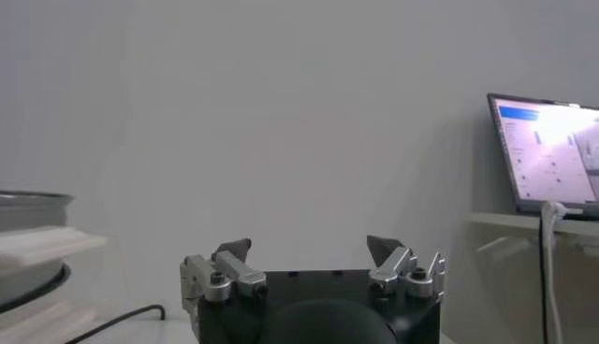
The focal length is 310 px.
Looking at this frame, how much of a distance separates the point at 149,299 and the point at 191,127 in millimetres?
318

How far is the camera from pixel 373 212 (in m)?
0.626

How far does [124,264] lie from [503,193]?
78.2cm

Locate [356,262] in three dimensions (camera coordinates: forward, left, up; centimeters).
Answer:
(61.0, -10.8, -16.7)

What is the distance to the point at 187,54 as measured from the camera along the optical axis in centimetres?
57.7

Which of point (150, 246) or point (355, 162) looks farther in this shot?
point (355, 162)

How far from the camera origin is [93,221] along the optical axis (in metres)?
0.536

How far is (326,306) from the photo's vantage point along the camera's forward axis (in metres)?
0.124

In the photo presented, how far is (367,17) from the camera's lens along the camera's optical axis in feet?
2.148

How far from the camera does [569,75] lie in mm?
746

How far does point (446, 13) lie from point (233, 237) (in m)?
0.676

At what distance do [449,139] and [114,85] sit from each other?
676 millimetres

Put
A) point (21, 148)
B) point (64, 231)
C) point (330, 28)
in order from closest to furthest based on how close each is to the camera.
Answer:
point (64, 231) < point (21, 148) < point (330, 28)

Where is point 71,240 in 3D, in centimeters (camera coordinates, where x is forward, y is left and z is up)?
(22.5, 16.9, -4.6)

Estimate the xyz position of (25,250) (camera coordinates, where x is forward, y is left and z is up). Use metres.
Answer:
(0.183, 0.166, -0.044)

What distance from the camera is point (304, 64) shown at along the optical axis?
622mm

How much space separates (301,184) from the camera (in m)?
0.606

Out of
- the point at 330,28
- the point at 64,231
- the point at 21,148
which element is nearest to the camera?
the point at 64,231

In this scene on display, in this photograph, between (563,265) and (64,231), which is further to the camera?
(563,265)

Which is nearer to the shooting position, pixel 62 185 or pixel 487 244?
pixel 62 185

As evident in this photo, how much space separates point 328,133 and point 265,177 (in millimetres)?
156

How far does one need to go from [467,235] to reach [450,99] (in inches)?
11.69

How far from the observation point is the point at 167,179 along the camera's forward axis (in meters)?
0.561
